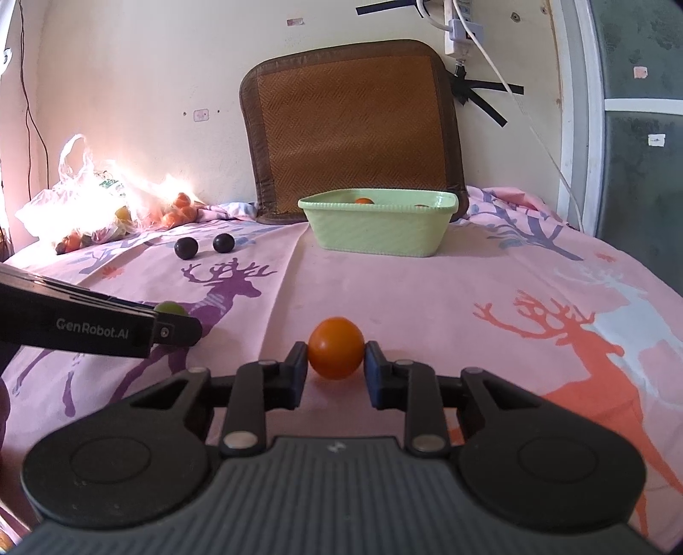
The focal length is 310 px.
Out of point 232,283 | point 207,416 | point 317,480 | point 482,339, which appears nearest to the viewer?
point 317,480

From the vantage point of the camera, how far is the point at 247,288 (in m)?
0.26

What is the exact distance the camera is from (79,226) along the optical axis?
0.46 metres

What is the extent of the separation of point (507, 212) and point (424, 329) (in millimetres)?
391

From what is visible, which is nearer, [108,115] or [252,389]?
[252,389]

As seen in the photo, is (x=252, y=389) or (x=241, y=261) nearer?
(x=252, y=389)

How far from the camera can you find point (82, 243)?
17.28 inches

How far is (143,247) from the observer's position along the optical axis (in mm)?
388

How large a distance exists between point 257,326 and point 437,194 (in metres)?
0.32

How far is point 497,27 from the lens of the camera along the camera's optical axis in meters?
0.43

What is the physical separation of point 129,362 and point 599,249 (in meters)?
0.52

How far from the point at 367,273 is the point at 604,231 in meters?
0.52

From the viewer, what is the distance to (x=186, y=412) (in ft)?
0.21

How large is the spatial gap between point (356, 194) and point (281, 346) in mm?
325

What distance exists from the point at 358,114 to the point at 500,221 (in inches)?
11.86

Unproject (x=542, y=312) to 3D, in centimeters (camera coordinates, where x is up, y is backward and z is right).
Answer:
(-2.9, -20.0, 15.7)

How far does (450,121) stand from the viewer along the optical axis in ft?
1.64

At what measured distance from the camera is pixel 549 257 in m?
0.30

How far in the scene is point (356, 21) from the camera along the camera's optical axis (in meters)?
0.45

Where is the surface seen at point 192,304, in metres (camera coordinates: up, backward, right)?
(-0.025, -0.234, -0.111)

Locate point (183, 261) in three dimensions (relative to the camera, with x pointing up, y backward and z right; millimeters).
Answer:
(14, -335, -170)

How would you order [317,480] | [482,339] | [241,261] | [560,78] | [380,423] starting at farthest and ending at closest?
[560,78] > [241,261] > [482,339] > [380,423] > [317,480]

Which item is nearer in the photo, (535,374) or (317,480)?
(317,480)
